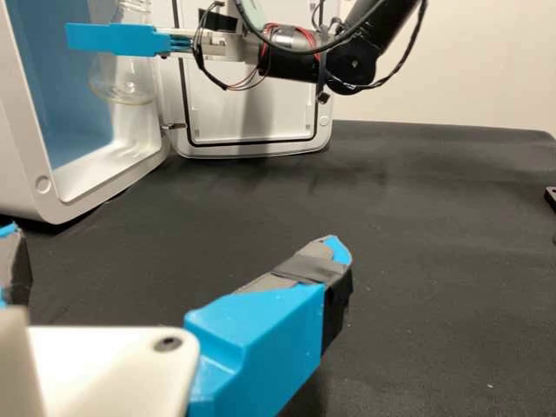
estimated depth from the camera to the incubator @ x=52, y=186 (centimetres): 41
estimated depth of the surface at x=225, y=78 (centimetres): 59
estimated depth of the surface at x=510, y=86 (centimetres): 73
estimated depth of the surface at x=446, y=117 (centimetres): 78
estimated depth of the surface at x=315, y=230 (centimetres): 43
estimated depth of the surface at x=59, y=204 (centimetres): 42
